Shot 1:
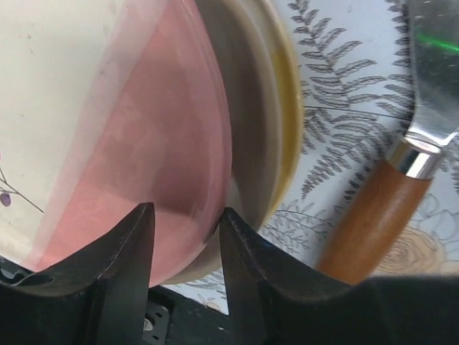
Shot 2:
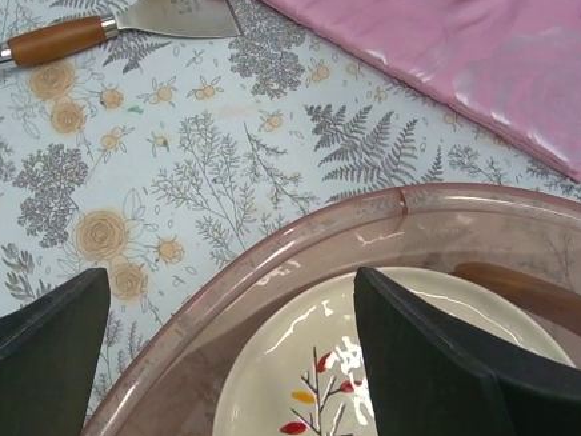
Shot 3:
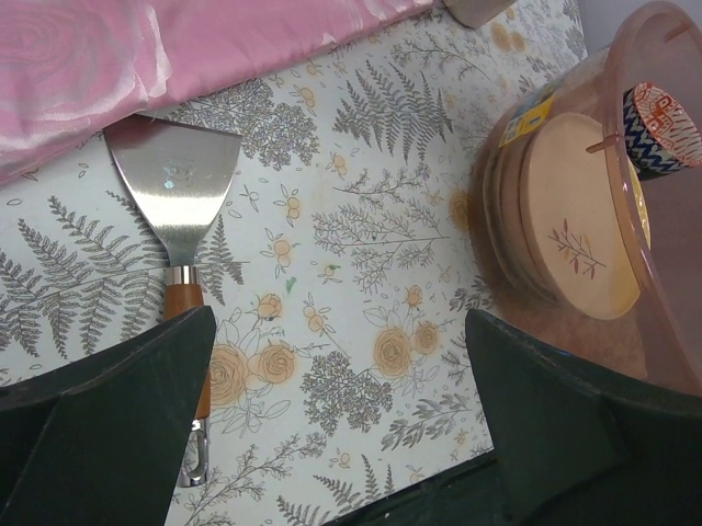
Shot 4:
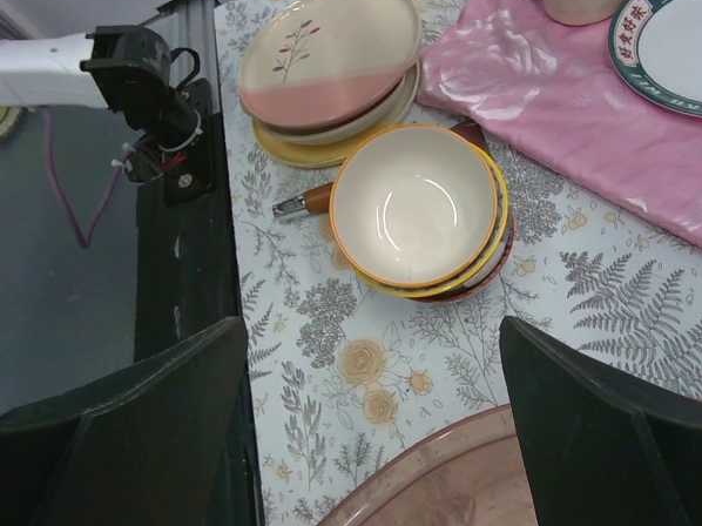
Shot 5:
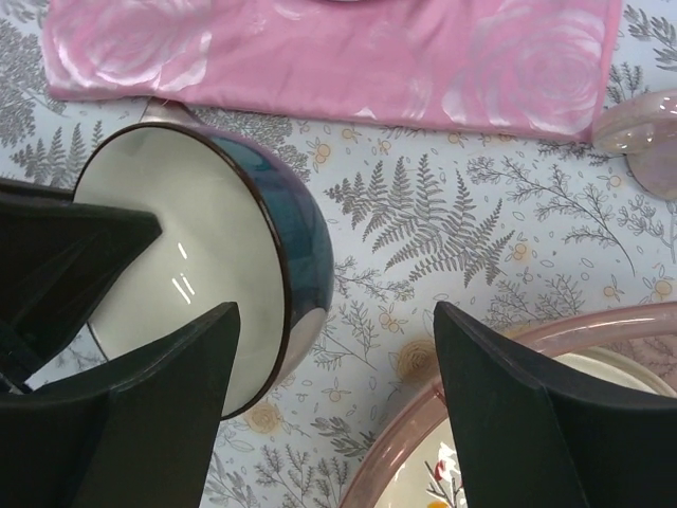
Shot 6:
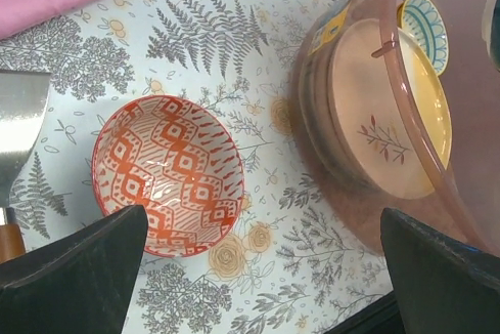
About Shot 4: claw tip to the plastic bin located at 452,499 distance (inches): 9.6
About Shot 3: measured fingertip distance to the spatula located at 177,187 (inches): 6.9
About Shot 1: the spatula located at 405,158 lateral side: right
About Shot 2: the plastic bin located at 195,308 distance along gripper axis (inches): 1.2
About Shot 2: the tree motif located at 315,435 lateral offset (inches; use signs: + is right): 1.8
